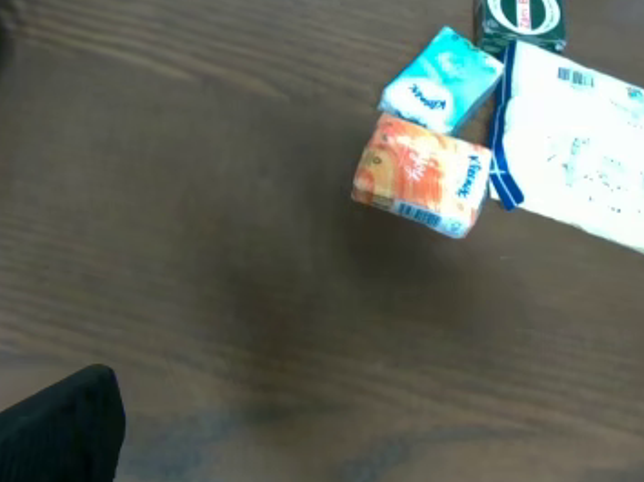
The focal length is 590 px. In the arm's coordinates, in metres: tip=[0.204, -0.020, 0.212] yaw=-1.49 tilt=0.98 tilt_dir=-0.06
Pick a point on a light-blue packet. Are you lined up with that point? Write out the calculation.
Light-blue packet: at (444, 84)
Where the gripper would land if lowered straight down: (306, 478)
Error right in the picture: about 0.065 m
Error up in the picture: about 0.222 m
Picture right, in the arm's axes = (cos(yaw), sin(yaw)) = (cos(-1.49), sin(-1.49)) = (0.081, -0.997)
Picture up, in the arm's axes = (-sin(yaw), cos(yaw)) = (0.997, 0.081)
Move = error right * picture right + error up * picture up = 0.065 * (0.081, -0.997) + 0.222 * (0.997, 0.081) = (0.227, -0.047) m
Goal = tip + move = (0.204, -0.020) + (0.227, -0.047) = (0.431, -0.067) m
Length of the move = sqrt(0.227^2 + (-0.047)^2) = 0.232 m
Lined up (within 0.02 m)? 0.232 >= 0.02, so no
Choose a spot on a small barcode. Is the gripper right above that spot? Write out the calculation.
Small barcode: at (408, 211)
Where the gripper would land if lowered straight down: (306, 478)
Error right in the picture: about 0.047 m
Error up in the picture: about 0.141 m
Picture right, in the arm's axes = (cos(yaw), sin(yaw)) = (cos(-1.49), sin(-1.49)) = (0.081, -0.997)
Picture up, in the arm's axes = (-sin(yaw), cos(yaw)) = (0.997, 0.081)
Move = error right * picture right + error up * picture up = 0.047 * (0.081, -0.997) + 0.141 * (0.997, 0.081) = (0.144, -0.035) m
Goal = tip + move = (0.204, -0.020) + (0.144, -0.035) = (0.348, -0.055) m
Length of the move = sqrt(0.144^2 + (-0.035)^2) = 0.148 m
Lined up (within 0.02 m)? 0.148 >= 0.02, so no
